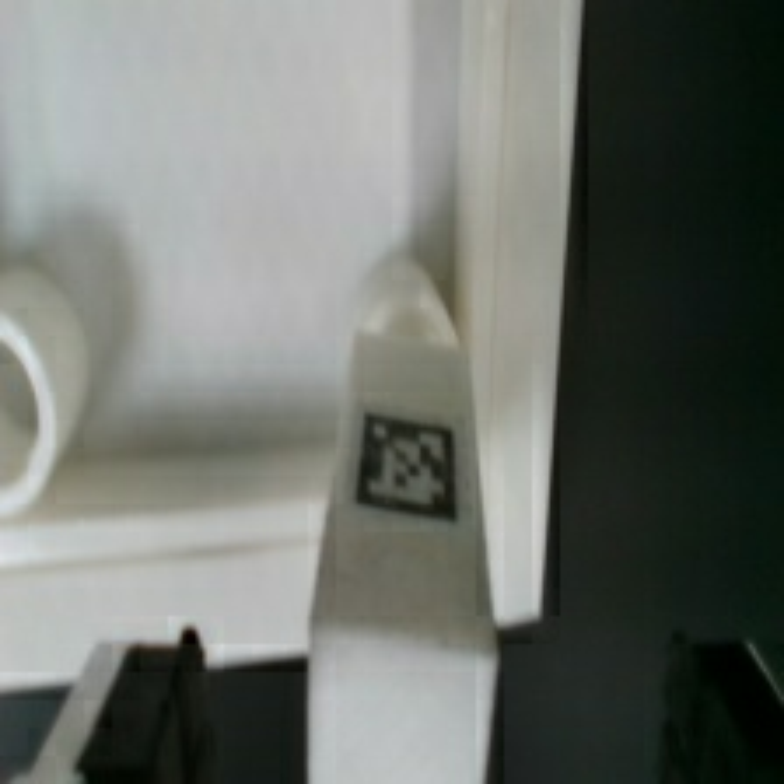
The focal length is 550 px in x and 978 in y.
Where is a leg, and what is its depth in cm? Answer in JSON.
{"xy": [404, 526], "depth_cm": 10.4}
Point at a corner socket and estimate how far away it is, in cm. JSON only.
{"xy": [29, 369], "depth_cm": 14.6}
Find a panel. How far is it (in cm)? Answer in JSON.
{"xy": [246, 211], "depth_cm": 17.0}
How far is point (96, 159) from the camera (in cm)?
16.1
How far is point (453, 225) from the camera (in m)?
0.181
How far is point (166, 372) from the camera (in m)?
0.176
